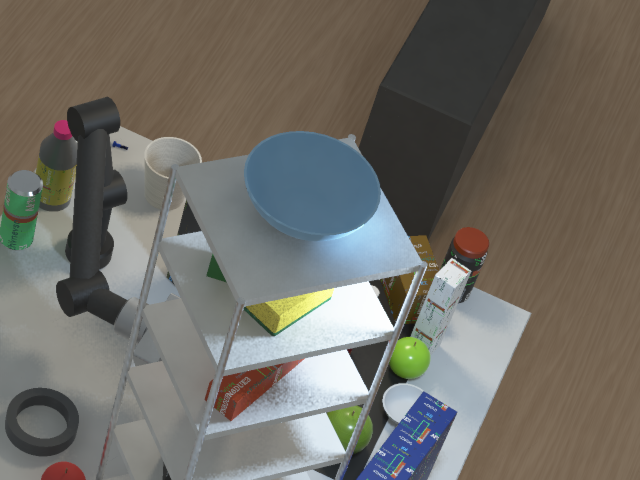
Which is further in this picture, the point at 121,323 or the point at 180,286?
the point at 121,323

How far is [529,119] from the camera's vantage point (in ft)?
14.890

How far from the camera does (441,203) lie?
409.5 cm

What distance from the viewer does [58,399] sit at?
3000 millimetres

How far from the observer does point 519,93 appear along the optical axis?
15.048 feet

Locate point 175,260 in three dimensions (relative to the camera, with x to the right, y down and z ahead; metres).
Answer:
(-0.177, 0.025, 2.536)

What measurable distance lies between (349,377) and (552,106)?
204.8cm

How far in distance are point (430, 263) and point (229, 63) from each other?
4.280 feet

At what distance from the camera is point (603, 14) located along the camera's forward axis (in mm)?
4829

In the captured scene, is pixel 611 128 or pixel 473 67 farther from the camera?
pixel 611 128

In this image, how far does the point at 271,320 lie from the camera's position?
2.476 metres

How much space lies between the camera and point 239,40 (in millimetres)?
4502

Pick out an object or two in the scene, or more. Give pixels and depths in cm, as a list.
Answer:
- box [440,304]: 313.0 cm
- can [20,209]: 312.1 cm

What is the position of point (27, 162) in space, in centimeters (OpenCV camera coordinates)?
(-58.3, -15.4, 413.5)

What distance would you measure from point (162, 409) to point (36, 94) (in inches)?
66.01

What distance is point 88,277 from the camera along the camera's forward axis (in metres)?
3.002

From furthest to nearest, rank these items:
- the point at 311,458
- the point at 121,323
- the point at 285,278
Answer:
the point at 121,323 → the point at 311,458 → the point at 285,278

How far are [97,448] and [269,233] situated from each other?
2.289 ft
